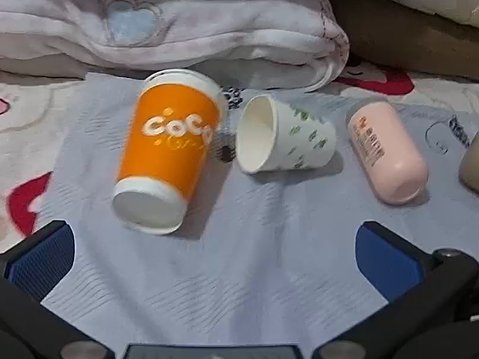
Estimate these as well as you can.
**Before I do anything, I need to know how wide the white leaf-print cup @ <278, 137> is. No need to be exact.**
about 6 centimeters

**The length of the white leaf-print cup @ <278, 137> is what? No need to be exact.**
about 10 centimeters

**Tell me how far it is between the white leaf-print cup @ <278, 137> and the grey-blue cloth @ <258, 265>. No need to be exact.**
about 11 centimeters

